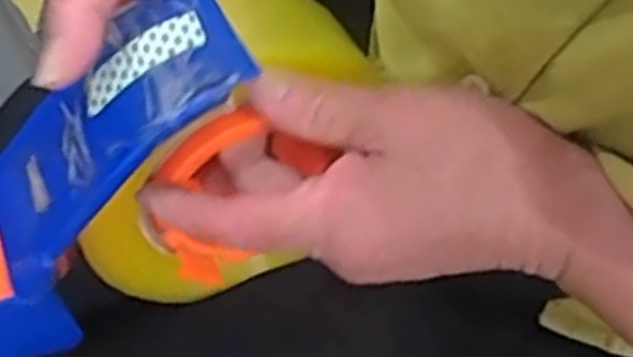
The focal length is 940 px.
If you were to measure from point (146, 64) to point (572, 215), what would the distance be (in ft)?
0.458

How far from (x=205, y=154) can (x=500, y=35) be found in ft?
0.344

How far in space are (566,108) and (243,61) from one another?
0.098 meters

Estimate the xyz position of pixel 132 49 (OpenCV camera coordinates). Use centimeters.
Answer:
(-6.1, -4.2, 30.5)

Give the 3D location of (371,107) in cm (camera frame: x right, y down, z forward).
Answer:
(1.7, -2.2, 28.7)

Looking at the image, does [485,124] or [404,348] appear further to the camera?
[404,348]

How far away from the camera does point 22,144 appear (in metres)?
0.329

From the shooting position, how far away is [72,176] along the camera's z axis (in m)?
0.303

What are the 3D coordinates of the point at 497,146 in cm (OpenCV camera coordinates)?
(5.2, -0.9, 27.2)

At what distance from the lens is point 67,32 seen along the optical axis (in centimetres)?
28.7

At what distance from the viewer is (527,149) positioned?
0.273 meters

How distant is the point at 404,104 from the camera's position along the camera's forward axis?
0.285 m

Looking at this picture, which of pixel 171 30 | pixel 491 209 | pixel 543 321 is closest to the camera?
pixel 491 209

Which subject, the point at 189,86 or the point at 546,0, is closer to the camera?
the point at 546,0

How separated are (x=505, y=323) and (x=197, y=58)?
0.154m

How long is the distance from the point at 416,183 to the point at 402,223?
0.012m

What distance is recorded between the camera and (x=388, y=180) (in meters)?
0.270

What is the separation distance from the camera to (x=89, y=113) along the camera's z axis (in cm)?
30.6

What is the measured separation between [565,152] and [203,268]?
0.140 m

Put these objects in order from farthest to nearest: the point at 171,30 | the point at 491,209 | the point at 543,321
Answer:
the point at 543,321 > the point at 171,30 > the point at 491,209

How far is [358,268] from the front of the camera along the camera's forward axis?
0.286 m

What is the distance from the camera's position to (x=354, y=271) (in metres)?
0.289
